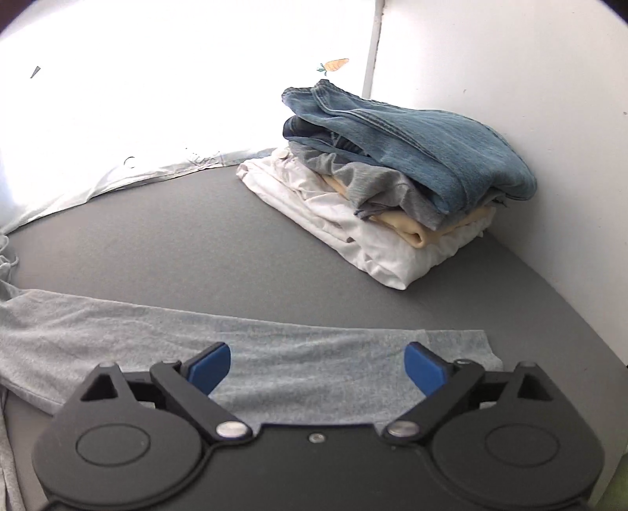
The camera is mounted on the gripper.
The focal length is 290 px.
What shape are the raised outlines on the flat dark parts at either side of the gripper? Round, like circles
Is the white wall at pixel [510, 79] more in the foreground than the small carrot sticker at pixel [334, 65]? True or false? True
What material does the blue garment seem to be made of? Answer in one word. Denim
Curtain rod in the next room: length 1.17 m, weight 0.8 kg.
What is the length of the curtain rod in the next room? The curtain rod is 1.17 m long.
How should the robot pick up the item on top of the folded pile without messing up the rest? Grip it gently and lift straight up
